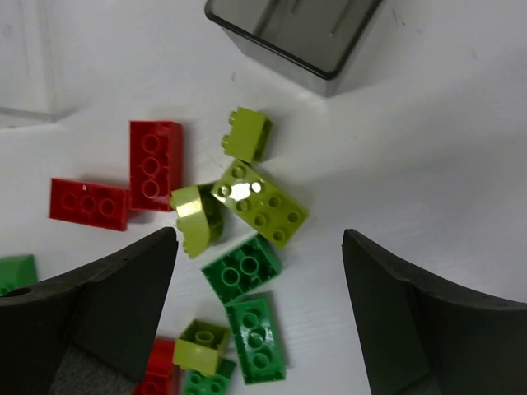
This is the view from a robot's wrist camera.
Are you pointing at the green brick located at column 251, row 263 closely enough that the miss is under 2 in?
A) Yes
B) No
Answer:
B) No
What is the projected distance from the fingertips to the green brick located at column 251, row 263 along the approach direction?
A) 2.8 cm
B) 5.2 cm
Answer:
A) 2.8 cm
